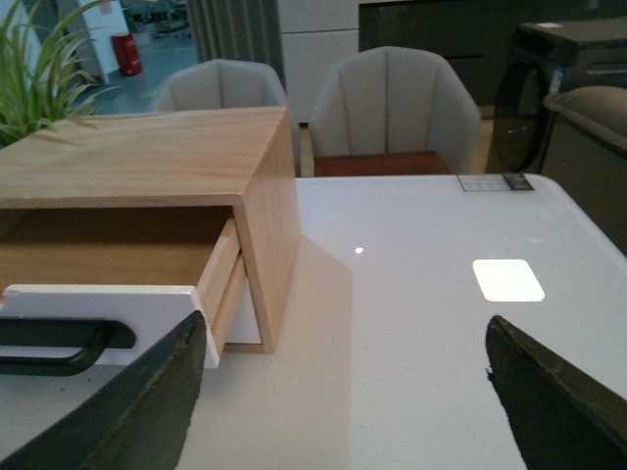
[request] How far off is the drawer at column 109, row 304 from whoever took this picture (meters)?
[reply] The depth is 0.266 m.
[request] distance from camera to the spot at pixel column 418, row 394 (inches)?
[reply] Looks like 16.4 in.
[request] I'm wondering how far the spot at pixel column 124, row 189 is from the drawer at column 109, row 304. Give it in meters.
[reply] 0.137 m
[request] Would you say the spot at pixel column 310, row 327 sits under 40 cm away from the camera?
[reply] No.
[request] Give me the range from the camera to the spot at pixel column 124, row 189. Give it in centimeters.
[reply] I'd say 36.1 cm.
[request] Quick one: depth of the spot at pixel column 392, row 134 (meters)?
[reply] Roughly 1.168 m.
